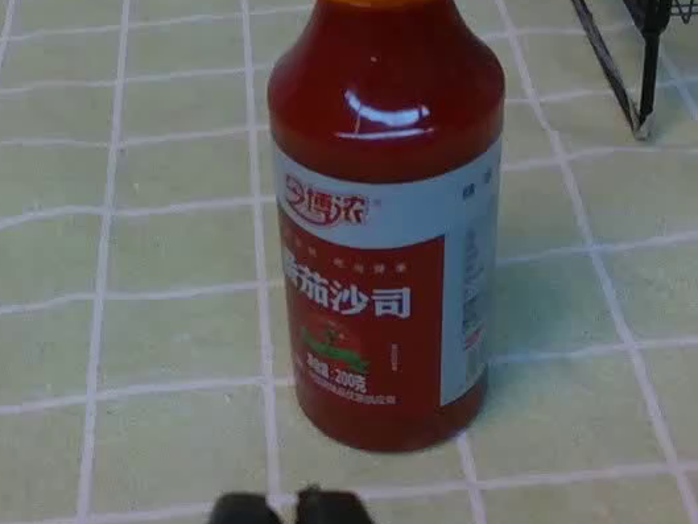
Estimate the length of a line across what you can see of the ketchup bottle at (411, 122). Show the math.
Physical size: about 4.7 cm
Opposite edges: (271, 122), (500, 122)
Apparent size = 500 - 271 = 229 px
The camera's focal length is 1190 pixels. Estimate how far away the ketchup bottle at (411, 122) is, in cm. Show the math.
Depth = focal length * physical size / apparent size = 1190 * 4.7 / 229 = 24.4 cm
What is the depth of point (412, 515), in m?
0.281
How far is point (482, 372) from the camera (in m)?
0.292
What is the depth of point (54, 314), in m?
0.345
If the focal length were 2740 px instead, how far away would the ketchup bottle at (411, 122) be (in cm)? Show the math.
Depth = focal length * physical size / apparent size = 2740 * 4.7 / 229 = 56.2 cm
